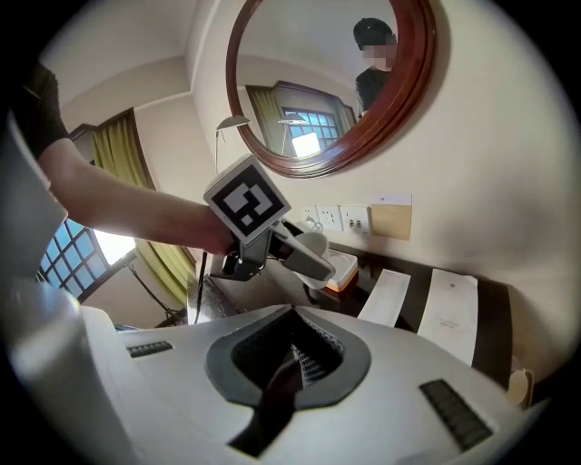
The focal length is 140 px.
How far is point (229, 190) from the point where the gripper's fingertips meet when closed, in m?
0.111

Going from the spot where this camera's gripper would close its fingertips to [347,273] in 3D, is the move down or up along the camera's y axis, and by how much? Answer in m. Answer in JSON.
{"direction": "down", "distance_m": 0.036}

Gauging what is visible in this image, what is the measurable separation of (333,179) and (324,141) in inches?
4.30

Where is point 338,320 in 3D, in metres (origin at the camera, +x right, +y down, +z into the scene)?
(0.031, 0.059, 0.083)

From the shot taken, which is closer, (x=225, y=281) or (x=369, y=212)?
(x=369, y=212)

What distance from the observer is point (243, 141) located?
0.607m

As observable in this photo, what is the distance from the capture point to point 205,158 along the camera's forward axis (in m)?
1.037

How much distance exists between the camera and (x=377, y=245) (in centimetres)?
36.4

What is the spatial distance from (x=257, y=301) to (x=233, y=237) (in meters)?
0.270

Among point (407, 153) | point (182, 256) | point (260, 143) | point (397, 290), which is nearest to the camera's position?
point (407, 153)

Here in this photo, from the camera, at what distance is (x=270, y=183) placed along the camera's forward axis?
0.412 feet

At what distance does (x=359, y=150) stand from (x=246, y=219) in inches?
11.23

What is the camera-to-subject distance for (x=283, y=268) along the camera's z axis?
0.459m

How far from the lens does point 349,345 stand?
54 mm

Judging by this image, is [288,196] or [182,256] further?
[182,256]

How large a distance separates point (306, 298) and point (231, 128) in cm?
93.0

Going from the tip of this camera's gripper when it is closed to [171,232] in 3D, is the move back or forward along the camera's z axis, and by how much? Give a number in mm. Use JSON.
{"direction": "forward", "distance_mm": 34}

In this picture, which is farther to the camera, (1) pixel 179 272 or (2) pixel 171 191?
(1) pixel 179 272

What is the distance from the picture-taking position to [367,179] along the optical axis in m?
0.299

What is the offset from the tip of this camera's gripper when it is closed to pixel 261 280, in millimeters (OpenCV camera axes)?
(-98, 97, 332)

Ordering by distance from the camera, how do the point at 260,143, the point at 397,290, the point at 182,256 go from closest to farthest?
the point at 397,290, the point at 260,143, the point at 182,256

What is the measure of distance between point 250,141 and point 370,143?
52.1 centimetres

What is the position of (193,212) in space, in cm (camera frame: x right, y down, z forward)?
(-12.5, -3.0, 14.8)

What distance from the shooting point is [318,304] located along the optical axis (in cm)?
29.5

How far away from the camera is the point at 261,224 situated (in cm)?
13.5

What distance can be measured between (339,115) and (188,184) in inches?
51.02

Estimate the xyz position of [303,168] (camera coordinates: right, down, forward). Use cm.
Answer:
(3.3, -21.0, 39.9)
